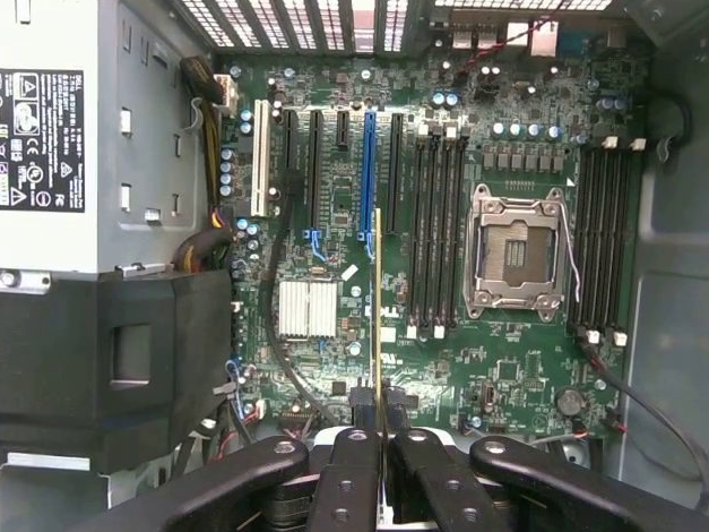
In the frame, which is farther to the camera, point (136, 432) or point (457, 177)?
point (457, 177)

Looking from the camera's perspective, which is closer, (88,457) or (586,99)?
(88,457)

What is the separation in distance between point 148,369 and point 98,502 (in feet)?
0.26

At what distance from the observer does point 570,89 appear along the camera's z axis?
33.4 cm

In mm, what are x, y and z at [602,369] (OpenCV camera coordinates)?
(177, 74, 314)

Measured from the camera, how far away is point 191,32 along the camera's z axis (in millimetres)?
300

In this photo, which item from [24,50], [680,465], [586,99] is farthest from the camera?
[586,99]

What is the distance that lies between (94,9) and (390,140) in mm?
202

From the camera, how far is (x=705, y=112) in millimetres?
279

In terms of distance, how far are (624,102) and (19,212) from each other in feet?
1.29

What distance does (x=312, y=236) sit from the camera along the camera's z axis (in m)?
0.34

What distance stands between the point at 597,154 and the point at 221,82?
0.923 feet

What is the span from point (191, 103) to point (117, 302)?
15.9 cm

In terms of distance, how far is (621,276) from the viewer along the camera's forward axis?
0.34 m

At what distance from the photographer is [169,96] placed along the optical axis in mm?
275

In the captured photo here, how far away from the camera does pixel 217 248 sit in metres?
0.32

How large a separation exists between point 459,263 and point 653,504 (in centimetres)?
27.1

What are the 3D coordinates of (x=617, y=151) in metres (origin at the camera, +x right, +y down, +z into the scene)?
(0.195, -0.085, 0.327)

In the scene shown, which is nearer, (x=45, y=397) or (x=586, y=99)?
(x=45, y=397)

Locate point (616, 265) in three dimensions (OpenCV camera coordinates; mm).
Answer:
(201, 0, 338)

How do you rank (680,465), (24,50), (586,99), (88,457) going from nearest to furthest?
(24,50), (88,457), (680,465), (586,99)

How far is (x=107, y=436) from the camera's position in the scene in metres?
0.22

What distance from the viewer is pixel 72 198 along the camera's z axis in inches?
8.12
